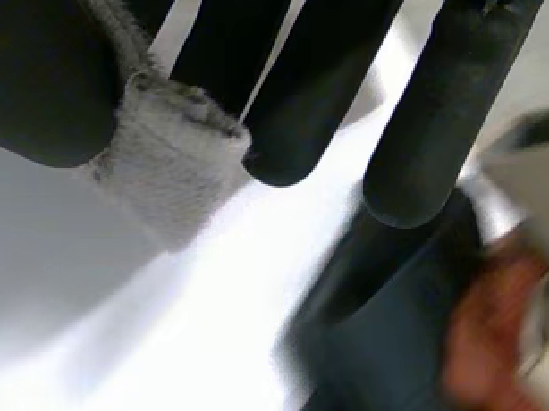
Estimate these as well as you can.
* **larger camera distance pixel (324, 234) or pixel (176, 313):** pixel (324, 234)
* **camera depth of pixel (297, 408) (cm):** 26.6
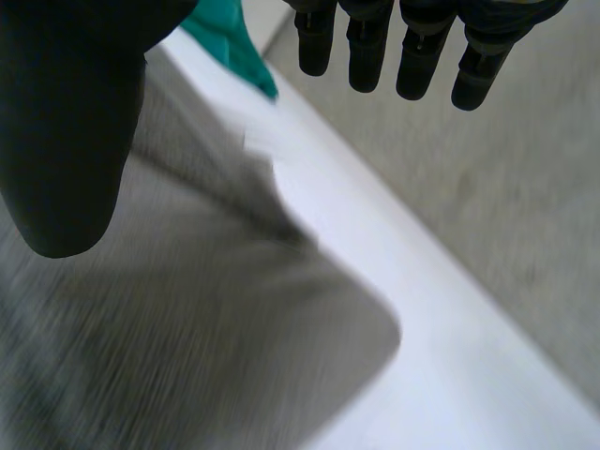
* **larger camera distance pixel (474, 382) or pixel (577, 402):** pixel (577, 402)
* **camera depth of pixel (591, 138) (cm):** 55.5
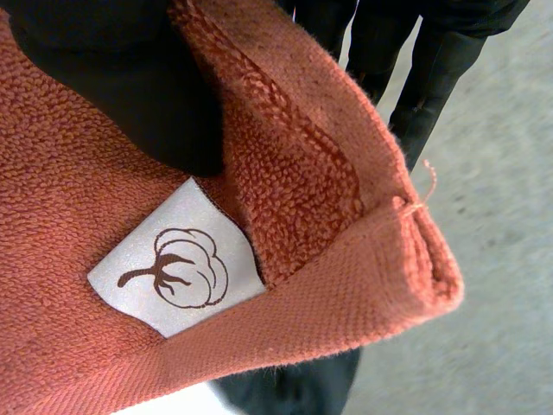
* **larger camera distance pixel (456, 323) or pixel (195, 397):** pixel (456, 323)
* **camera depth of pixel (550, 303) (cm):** 56.5
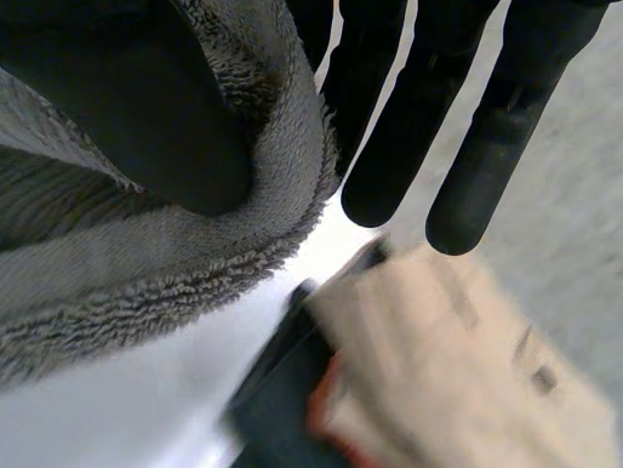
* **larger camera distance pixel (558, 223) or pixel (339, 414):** pixel (558, 223)
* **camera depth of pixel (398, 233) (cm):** 66.2
